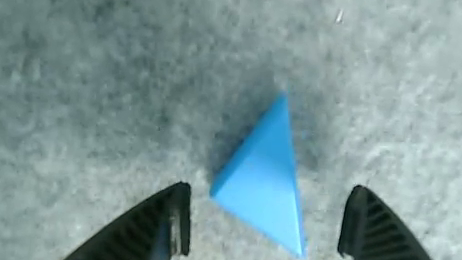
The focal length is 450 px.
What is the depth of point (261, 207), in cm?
12.5
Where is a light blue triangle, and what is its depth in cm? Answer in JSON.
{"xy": [266, 177], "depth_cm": 12.3}
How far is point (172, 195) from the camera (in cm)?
11.1
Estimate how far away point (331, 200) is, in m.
0.14
